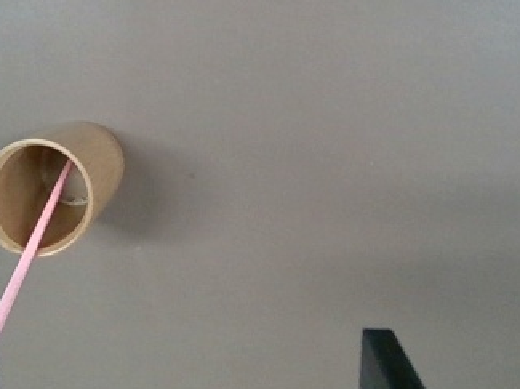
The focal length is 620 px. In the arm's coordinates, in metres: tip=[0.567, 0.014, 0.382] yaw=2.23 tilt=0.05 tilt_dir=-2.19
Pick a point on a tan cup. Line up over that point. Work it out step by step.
Tan cup: pixel (96, 164)
Going straight down, the gripper lands at: (215, 155)
Error right in the picture ~ -0.086 m
Error up in the picture ~ 0.006 m
Picture right, in the arm's axes = (cos(yaw), sin(yaw)) = (cos(2.23), sin(2.23)) = (-0.612, 0.790)
Picture up, in the arm's axes = (-sin(yaw), cos(yaw)) = (-0.790, -0.612)
Move = error right * picture right + error up * picture up = -0.086 * (-0.612, 0.790) + 0.006 * (-0.790, -0.612) = (0.048, -0.072) m
New position = tip + move = (0.567, 0.014) + (0.048, -0.072) = (0.615, -0.058) m
Distance to move = sqrt(0.048**2 + (-0.072)**2) = 0.087 m
Lined up before moving (within 0.02 m)? 0.087 >= 0.02, so no
